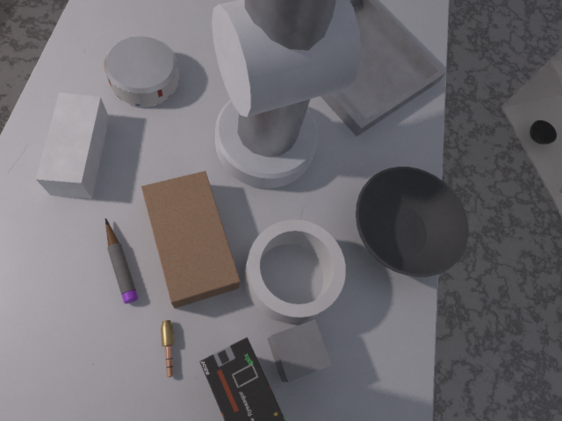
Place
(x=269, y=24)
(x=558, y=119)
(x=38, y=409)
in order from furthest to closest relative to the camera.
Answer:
1. (x=558, y=119)
2. (x=38, y=409)
3. (x=269, y=24)

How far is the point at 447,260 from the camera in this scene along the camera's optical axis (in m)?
0.47

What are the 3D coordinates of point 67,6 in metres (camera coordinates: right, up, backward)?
(-0.284, 0.271, -0.570)

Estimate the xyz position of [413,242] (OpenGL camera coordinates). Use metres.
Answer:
(0.157, -0.038, -0.509)

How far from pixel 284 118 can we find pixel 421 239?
8.88 inches

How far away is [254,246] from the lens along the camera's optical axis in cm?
43.5

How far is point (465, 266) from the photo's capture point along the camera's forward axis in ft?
4.81

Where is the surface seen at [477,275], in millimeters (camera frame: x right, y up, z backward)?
(667, -222, -1458)

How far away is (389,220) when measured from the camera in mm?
515

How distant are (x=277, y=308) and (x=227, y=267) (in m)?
0.07

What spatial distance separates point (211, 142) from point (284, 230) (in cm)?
15.9

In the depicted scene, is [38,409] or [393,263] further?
[393,263]

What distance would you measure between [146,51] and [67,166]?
174 millimetres

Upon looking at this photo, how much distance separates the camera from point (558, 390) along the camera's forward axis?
135.3 centimetres

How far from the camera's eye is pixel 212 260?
435mm

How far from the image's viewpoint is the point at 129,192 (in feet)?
1.60

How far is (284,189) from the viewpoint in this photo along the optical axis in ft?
1.69

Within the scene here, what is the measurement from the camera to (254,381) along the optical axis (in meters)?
0.27

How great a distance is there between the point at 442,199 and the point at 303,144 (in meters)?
0.18

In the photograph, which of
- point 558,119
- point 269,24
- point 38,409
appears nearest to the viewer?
point 269,24

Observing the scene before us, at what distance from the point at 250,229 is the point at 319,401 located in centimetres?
19.6

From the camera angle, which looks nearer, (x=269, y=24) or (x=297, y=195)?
(x=269, y=24)
